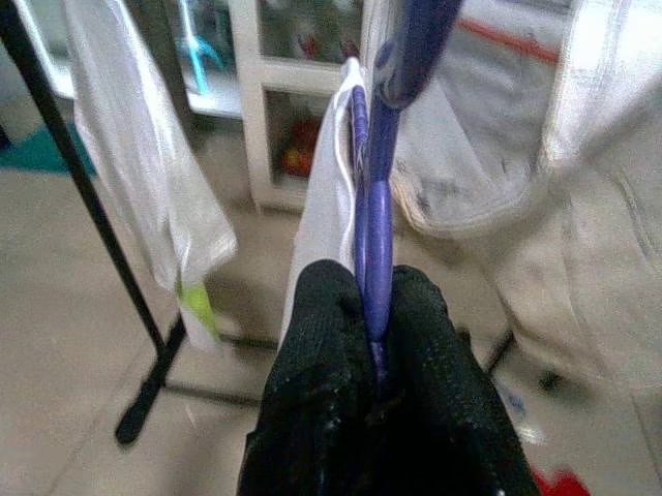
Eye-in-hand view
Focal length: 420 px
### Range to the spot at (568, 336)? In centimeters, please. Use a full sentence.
The camera is separated from the spot at (568, 336) by 43.6 centimeters.

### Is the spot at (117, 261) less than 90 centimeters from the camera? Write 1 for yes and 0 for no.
1

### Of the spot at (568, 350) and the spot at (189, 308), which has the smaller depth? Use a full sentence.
When the spot at (568, 350) and the spot at (189, 308) are compared by distance to the camera, the closer is the spot at (568, 350).

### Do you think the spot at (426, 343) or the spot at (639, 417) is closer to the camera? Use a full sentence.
Out of the spot at (426, 343) and the spot at (639, 417), closest to the camera is the spot at (426, 343).

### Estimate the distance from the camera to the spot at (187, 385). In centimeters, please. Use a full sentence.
The spot at (187, 385) is at a depth of 88.1 centimeters.

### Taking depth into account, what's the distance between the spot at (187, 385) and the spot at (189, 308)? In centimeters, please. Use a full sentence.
Going straight from the spot at (187, 385) to the spot at (189, 308) covers 38.5 centimeters.

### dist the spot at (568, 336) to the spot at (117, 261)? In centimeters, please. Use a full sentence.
Between the spot at (568, 336) and the spot at (117, 261), the distance is 61.6 centimeters.

